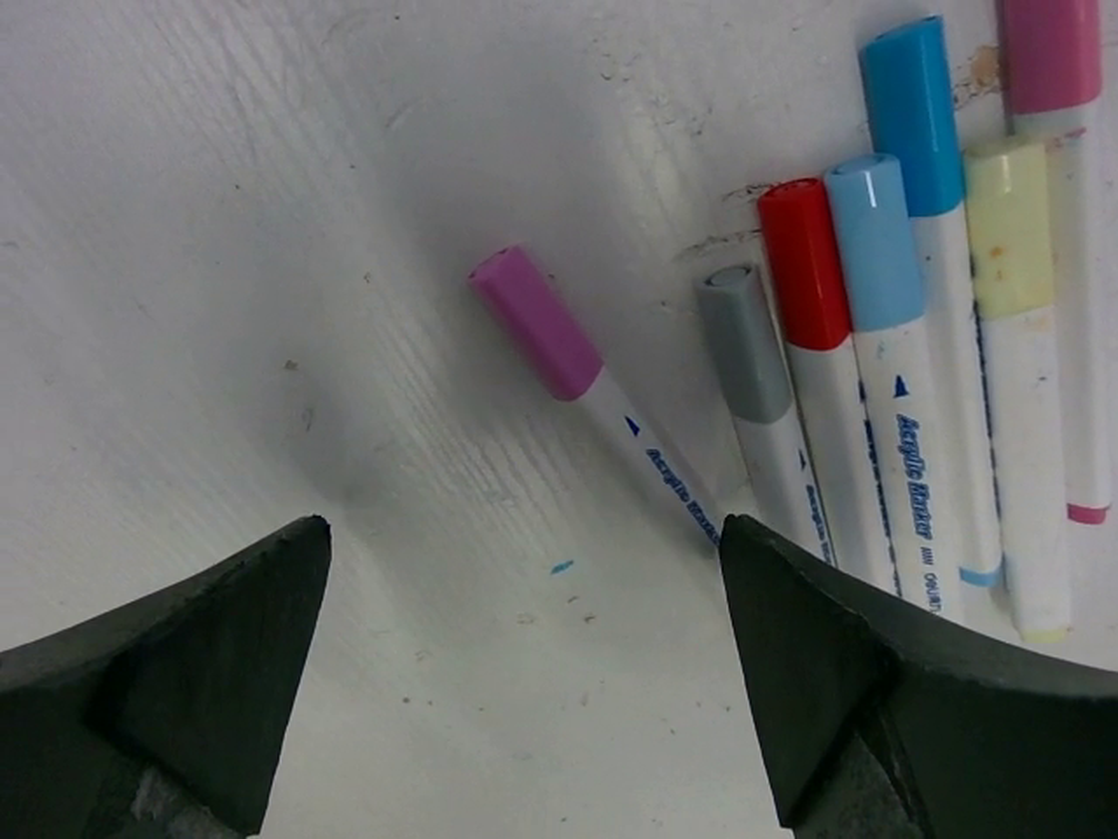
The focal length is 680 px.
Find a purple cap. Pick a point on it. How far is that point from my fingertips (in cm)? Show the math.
Where the fingertips would meet: at (532, 537), depth ≈ 14.8 cm
Purple cap: at (510, 284), depth ≈ 12.9 cm
Ahead = object depth − fingertip depth = 12.9 − 14.8 = -1.9 cm
Right of the fingertips ≈ -0.3 cm
Down from the fingertips ≈ -5.1 cm
Straight-line distance = √(ahead² + right² + down²) = √((-1.9)² + (-0.3)² + (-5.1)²) = 5.5 cm
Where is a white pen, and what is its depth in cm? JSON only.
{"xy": [863, 184], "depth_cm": 11.7}
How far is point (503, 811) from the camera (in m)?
0.210
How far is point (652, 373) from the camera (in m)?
0.144
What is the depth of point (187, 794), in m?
0.095
